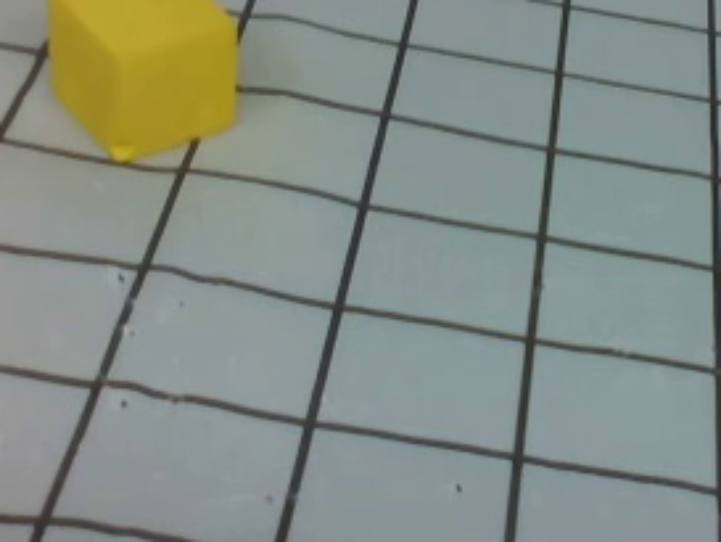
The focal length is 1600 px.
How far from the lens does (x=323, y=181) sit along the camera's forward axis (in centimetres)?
45.9

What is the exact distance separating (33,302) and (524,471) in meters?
0.130

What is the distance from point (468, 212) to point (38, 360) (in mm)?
127

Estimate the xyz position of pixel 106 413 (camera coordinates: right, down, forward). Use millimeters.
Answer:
(-59, 33, 385)

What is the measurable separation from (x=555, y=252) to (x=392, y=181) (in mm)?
53

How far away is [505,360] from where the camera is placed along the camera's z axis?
0.411 meters

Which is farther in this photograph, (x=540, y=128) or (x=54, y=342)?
(x=540, y=128)

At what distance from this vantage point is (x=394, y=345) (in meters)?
0.411

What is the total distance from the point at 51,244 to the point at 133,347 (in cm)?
4.3

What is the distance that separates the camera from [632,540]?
0.370m

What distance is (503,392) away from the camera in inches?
15.83

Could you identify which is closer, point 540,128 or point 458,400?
point 458,400

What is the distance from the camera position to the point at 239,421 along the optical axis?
38.7 centimetres

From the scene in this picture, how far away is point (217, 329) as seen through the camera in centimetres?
40.9

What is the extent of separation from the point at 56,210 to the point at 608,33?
0.650ft

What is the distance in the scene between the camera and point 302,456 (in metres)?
0.380

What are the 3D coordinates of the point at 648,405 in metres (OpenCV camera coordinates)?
(0.073, 0.035, 0.404)

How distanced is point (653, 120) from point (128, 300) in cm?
18.0

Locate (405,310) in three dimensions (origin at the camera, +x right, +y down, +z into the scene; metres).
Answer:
(0.012, 0.010, 0.421)

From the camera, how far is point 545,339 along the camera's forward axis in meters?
0.418
